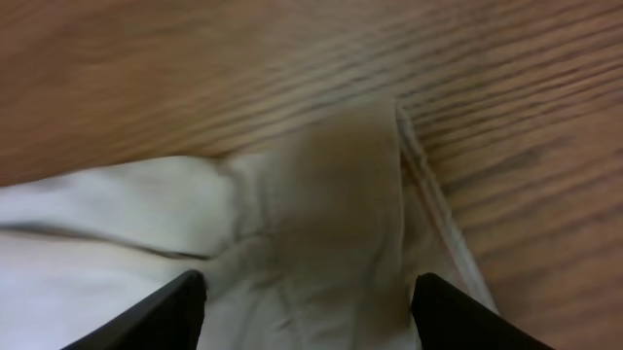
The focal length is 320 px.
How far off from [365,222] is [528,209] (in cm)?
5.4

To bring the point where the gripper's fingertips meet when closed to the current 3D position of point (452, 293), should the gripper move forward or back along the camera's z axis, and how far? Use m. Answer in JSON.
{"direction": "back", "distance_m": 0.019}

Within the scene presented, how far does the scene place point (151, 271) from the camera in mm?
118

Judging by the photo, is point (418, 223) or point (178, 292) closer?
point (178, 292)

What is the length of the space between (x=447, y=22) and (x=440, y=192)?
5.7 cm

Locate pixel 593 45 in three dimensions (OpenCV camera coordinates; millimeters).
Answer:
(90, -41, 99)

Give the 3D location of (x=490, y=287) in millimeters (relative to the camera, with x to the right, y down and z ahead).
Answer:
(63, 39, 108)

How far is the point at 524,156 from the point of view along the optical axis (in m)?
0.104

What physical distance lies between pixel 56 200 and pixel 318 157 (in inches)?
4.05

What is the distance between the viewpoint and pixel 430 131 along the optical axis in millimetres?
108

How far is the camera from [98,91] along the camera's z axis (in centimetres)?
12.3

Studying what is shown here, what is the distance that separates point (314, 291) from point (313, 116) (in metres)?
0.062

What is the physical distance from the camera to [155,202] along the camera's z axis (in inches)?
4.63

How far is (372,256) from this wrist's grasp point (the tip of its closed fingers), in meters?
0.026

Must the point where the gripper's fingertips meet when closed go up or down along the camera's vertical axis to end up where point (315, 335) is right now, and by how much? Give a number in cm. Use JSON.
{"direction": "down", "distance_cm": 2.3}

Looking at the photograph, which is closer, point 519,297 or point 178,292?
point 178,292

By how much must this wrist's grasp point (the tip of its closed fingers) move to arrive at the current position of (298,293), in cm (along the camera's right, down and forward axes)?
(-0.3, 0.7, 1.6)

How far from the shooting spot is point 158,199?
0.118m

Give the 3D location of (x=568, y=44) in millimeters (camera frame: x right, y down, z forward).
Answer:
(83, -42, 100)

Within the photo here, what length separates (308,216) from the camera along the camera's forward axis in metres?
0.111

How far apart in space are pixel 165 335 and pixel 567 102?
0.135 m

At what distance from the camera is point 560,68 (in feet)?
0.331

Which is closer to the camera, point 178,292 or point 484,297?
point 178,292

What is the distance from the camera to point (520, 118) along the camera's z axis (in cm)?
10.4

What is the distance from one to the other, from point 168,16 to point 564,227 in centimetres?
15.8
